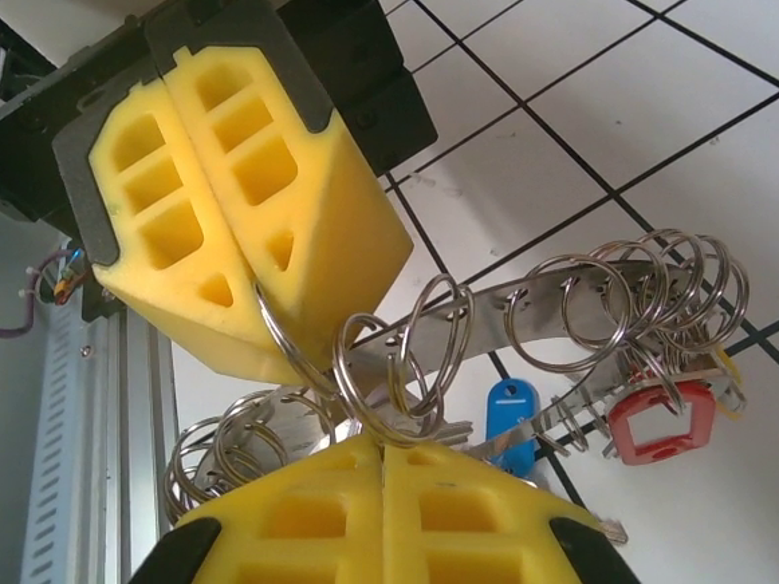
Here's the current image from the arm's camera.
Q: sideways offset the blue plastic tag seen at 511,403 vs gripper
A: 6.2 cm to the right
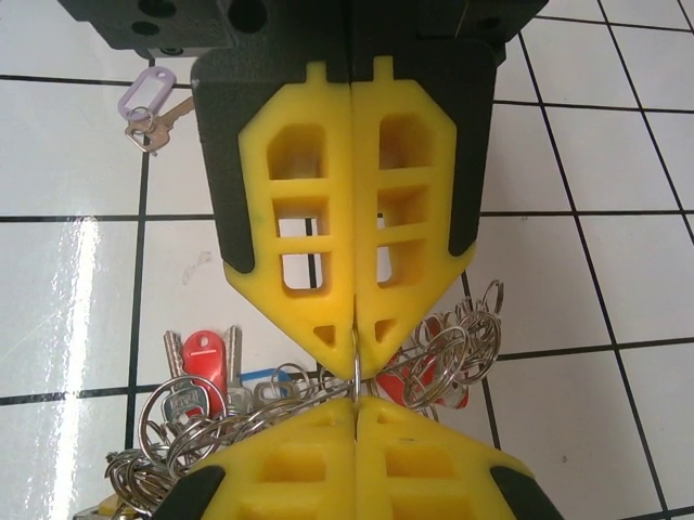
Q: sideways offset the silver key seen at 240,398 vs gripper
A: 6.0 cm to the left
